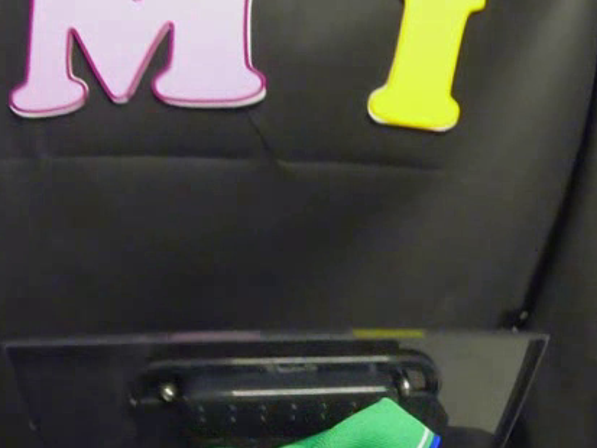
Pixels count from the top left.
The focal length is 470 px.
From the viewpoint of this photo, pixel (360, 80) is 64.2 cm away.
Looking through the camera, pixel (103, 229) is about 65.5 cm away.
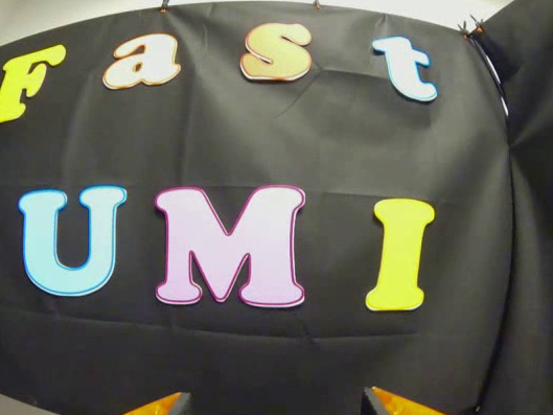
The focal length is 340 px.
From the viewpoint of this photo, pixel (360, 140) is 79.6 cm away.
Looking through the camera, pixel (421, 52) is about 84.3 cm away.
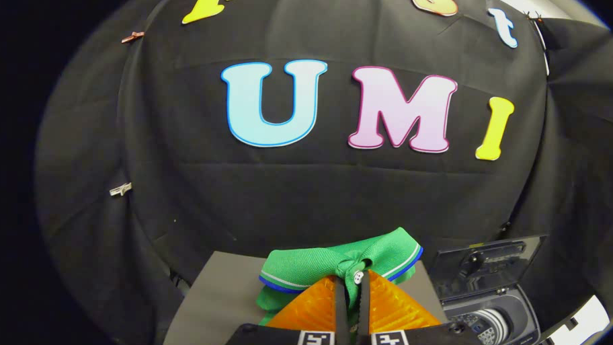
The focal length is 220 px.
From the viewpoint of this photo, pixel (212, 321) is 21.1 cm away.
Looking through the camera, pixel (483, 317) is about 33.6 cm away.
